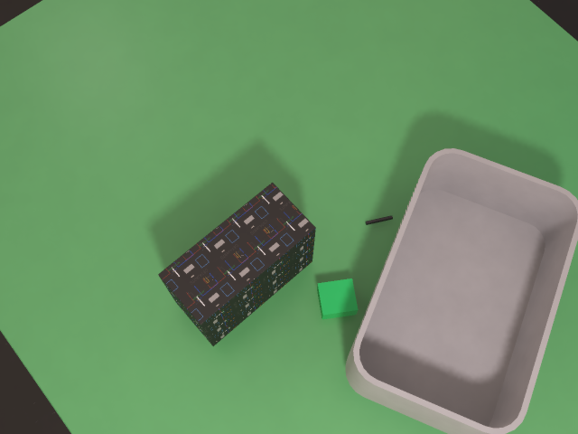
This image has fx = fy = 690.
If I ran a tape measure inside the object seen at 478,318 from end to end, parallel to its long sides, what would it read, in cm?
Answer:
38.2
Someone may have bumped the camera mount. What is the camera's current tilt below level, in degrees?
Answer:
69
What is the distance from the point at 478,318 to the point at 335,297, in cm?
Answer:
24.2
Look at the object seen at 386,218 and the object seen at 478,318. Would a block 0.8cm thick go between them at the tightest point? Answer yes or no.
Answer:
yes
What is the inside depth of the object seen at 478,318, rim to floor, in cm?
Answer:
14.4
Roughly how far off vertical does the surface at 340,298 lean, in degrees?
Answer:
90
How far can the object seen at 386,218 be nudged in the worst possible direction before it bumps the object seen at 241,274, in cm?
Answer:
11.7
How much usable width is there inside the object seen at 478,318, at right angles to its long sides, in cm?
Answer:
23.7
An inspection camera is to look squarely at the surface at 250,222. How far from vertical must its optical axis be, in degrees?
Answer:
0
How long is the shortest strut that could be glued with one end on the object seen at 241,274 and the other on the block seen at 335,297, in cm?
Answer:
4.1
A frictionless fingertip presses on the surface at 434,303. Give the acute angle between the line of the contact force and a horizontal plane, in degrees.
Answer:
90
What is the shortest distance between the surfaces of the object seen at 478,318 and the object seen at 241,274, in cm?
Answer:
11.6
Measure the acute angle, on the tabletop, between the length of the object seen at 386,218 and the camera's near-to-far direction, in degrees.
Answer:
77
